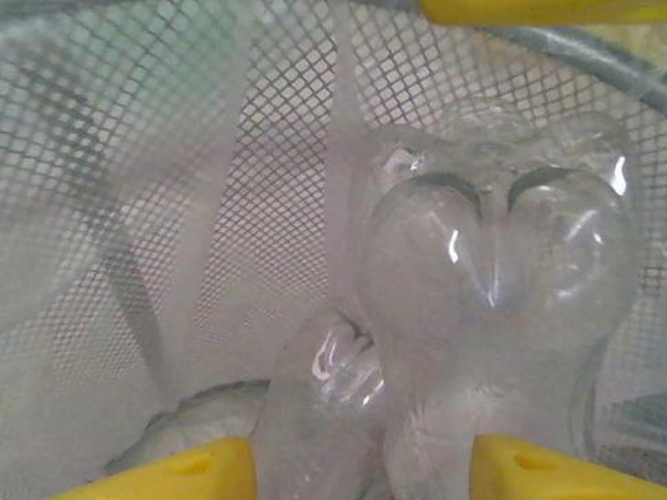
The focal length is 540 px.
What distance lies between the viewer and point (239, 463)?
0.09 m

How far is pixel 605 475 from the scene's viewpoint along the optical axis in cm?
7.2

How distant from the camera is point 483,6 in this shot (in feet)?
0.18

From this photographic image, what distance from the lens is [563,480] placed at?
0.234 feet

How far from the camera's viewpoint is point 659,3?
0.04 meters

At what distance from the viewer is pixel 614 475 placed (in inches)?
2.83

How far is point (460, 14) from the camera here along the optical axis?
59 mm
